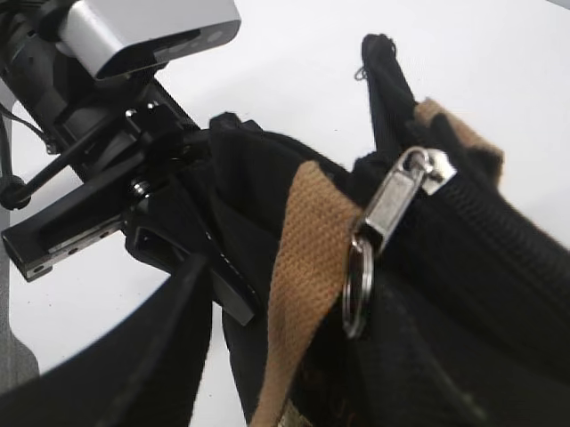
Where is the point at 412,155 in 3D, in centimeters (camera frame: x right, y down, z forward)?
(3.6, -1.2, 12.5)

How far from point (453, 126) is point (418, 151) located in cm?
1.7

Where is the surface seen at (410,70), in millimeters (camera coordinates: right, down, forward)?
(121, -125, 432)

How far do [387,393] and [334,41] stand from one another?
0.469 metres

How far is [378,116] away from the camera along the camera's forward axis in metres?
0.153

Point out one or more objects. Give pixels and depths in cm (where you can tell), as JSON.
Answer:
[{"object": "tan handle", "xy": [298, 258]}, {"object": "zipper", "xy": [500, 223], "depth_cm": 10.9}]

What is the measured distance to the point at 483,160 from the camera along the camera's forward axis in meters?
0.125

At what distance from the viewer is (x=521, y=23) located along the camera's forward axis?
0.426 metres

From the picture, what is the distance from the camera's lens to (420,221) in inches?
4.81

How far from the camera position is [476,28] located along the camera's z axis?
441mm

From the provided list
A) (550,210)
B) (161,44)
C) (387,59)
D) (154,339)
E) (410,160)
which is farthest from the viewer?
(550,210)

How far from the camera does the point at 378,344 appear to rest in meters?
0.096

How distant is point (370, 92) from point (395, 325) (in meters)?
0.096

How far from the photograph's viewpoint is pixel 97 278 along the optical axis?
38.0 cm

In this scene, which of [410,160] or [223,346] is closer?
[410,160]

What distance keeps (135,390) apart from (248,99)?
44.4 cm

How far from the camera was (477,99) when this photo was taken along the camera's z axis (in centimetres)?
38.3

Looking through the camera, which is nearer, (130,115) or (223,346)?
(130,115)
